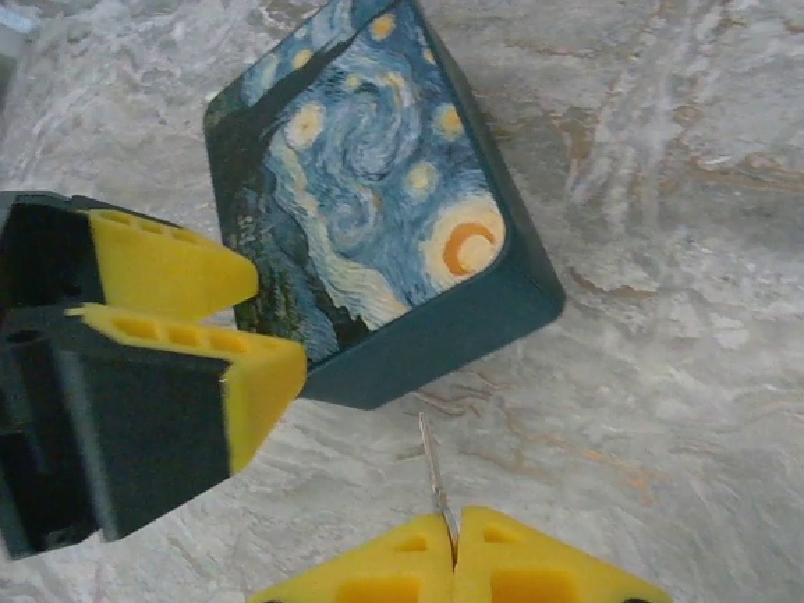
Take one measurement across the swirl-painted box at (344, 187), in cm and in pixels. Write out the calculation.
Real span ≈ 18.3 cm
Edge pixels: (279, 44), (433, 378)
Span in pixels = sqrt((433 - 279)^2 + (378 - 44)^2) = 368 px
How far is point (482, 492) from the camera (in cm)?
24.8
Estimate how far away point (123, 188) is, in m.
0.45
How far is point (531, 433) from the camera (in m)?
0.24
